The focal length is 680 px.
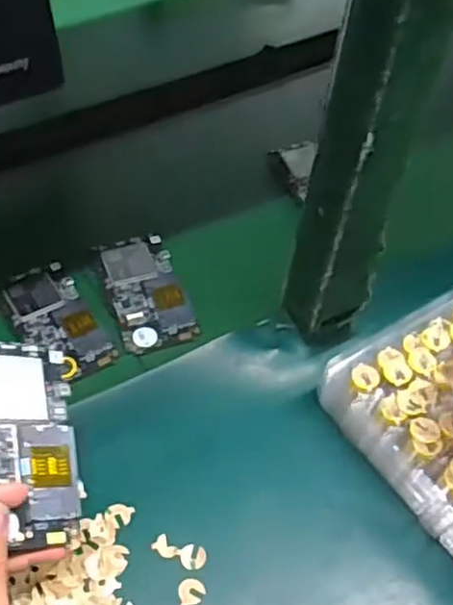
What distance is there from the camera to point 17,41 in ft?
2.084

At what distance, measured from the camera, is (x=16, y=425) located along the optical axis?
0.386 m

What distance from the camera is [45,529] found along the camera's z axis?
37.1 cm

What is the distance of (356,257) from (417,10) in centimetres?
16.3

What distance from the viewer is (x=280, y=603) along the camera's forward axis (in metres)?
0.424

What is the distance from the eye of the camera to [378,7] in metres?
0.366

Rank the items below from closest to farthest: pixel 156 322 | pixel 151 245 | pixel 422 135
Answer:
pixel 156 322
pixel 151 245
pixel 422 135

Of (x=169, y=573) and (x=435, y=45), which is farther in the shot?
(x=169, y=573)

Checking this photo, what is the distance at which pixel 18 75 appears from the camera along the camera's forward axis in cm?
65.0

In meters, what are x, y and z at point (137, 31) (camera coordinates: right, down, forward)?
(-0.116, -0.329, 0.922)

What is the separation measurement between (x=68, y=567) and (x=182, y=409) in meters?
0.143

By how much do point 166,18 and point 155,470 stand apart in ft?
2.208

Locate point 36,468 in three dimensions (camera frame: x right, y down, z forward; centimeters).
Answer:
(-11.2, 9.9, 38.0)

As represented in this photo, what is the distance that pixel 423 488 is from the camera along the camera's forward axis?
448 mm

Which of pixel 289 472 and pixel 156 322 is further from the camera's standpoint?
pixel 156 322

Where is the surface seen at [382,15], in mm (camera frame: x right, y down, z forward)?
(74, -134, 366)

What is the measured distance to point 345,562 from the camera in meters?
0.447

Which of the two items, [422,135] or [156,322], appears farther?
[422,135]

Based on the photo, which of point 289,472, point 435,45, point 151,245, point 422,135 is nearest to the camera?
point 435,45

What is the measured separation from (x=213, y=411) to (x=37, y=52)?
0.373 meters

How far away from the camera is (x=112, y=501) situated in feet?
1.499

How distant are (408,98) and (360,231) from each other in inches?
3.49

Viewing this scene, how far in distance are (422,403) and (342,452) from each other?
0.222 feet
